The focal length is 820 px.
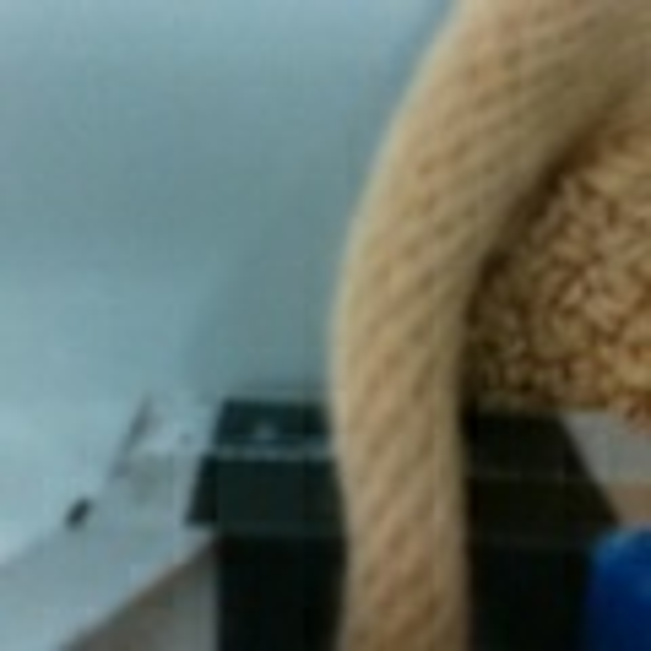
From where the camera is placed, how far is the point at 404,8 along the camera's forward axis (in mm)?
56
